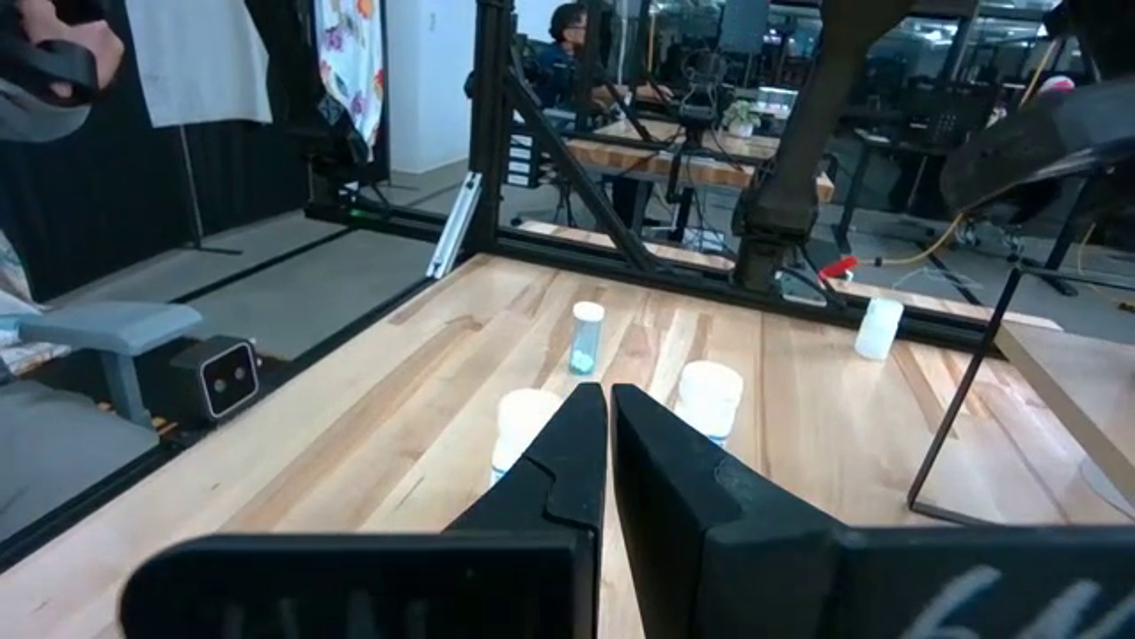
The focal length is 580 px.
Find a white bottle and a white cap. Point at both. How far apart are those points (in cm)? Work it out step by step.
White bottle: pixel (712, 384), depth ≈ 37.0 cm
White cap: pixel (589, 311), depth ≈ 51.7 cm
Gap across the image ≈ 8.6 cm
Depth gap = 51.7 - 37.0 = 14.7 cm
Total distance = sqrt(gap across the image^2 + depth gap^2) = sqrt(8.6^2 + 14.7^2) = 17.0 cm
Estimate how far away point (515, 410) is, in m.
0.32
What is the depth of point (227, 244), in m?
3.22
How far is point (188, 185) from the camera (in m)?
3.02
